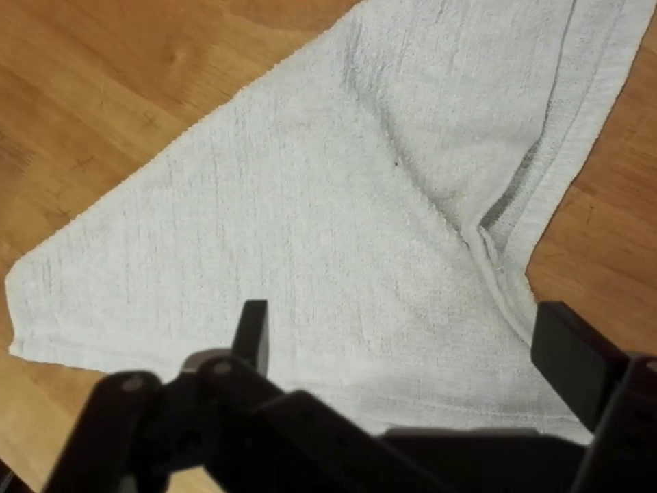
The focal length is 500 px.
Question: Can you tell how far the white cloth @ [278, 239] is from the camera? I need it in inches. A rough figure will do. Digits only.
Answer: 12

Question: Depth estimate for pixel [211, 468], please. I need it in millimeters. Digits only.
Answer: 113

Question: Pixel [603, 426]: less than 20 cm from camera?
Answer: yes

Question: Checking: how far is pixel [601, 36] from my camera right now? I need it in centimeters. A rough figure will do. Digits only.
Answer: 27

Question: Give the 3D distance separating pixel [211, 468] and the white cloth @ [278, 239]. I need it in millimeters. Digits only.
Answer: 211

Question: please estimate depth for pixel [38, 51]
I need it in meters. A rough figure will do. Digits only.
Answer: 0.37

